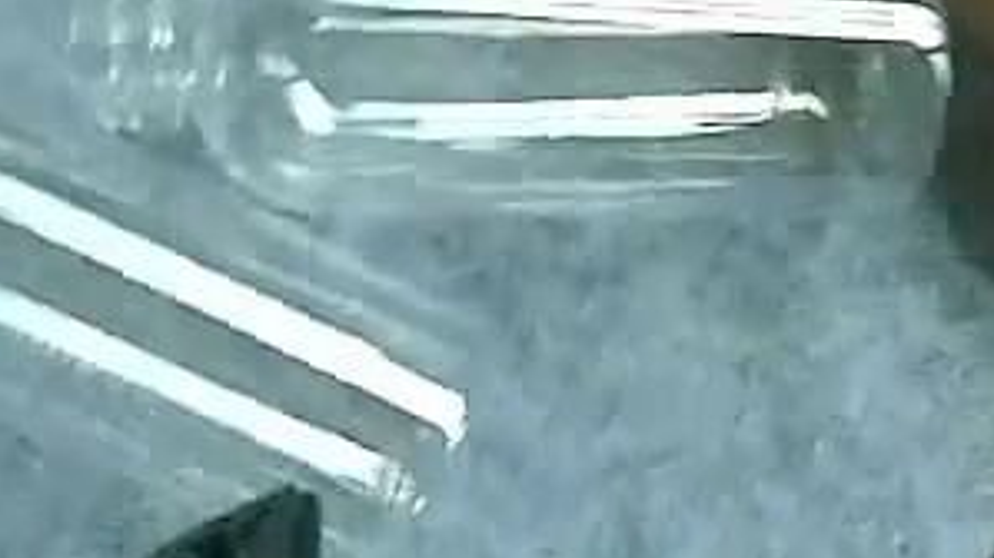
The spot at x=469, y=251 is 0 mm above the table.
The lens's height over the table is 220 mm.
